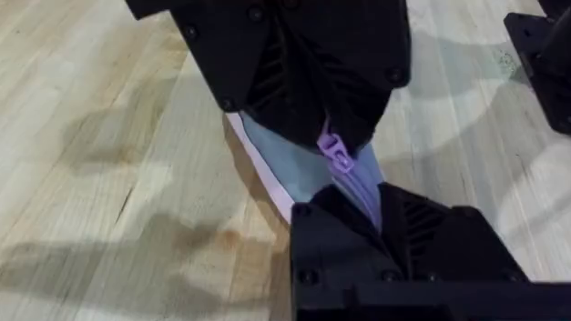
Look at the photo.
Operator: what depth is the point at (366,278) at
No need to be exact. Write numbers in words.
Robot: One hundred twenty-four millimetres.
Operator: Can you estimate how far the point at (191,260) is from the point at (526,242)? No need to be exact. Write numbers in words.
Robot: Two hundred fifty-nine millimetres.
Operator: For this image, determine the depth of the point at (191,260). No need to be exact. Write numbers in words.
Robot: Two hundred thirty-one millimetres.
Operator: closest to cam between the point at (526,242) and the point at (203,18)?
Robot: The point at (203,18).
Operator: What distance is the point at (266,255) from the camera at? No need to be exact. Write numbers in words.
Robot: Two hundred thirty-eight millimetres.
